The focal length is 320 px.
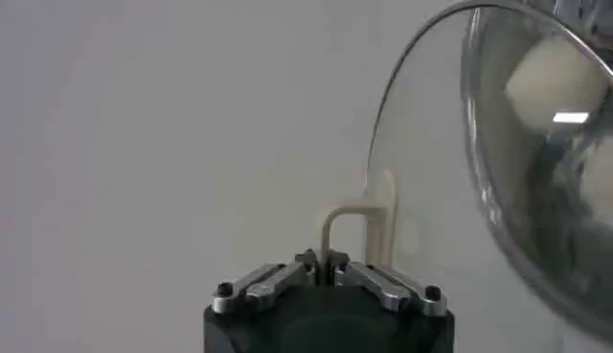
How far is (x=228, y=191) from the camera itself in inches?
20.83

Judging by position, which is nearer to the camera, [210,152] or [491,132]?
[491,132]

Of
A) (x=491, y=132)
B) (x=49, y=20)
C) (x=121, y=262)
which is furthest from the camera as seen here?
(x=121, y=262)

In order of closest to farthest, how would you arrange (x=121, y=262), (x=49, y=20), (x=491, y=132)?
(x=491, y=132)
(x=49, y=20)
(x=121, y=262)

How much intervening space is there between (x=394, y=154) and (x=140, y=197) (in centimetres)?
42.9

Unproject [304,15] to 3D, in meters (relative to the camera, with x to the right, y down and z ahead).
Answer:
(-0.001, -0.232, 0.455)

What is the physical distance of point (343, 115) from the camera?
484 millimetres

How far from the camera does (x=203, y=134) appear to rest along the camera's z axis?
1.662 feet

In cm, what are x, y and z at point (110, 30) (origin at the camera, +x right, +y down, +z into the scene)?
(-29.7, -22.4, 48.0)

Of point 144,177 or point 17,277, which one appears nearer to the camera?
point 144,177

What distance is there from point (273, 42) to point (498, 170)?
346 millimetres

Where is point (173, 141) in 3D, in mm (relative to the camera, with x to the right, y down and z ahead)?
(-213, -57, 513)

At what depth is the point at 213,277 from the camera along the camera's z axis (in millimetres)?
571

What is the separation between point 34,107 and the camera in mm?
514

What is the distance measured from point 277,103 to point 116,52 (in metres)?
0.26

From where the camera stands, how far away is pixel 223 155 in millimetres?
514

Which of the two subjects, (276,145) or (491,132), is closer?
(491,132)

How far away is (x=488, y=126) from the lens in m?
0.29

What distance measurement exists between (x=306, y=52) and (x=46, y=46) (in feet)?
1.32

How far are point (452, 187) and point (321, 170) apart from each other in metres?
0.20

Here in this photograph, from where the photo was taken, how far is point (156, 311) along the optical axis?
593 mm

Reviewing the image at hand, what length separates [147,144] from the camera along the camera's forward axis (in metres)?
0.52

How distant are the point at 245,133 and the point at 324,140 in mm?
125
